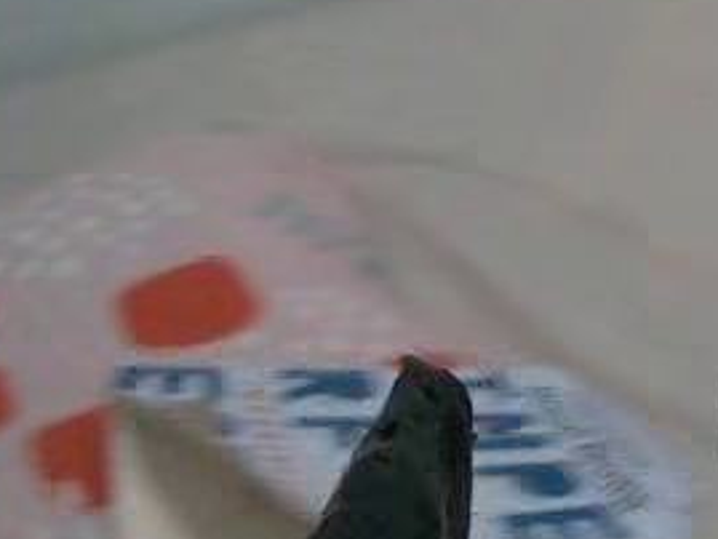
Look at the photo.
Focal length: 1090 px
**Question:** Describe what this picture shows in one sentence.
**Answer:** A blurry close-up shows a dark, pointed gripper tip in front of a pink and white printed item with red patches and blue lettering, against a plain greyish surface.

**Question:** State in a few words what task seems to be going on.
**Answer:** Reaching for or handling a printed package

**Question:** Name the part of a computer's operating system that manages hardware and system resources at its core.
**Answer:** The kernel

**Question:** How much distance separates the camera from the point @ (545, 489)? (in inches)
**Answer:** Close to 14.9 inches.

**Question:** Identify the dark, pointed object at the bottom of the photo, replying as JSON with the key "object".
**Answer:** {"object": "gripper finger"}

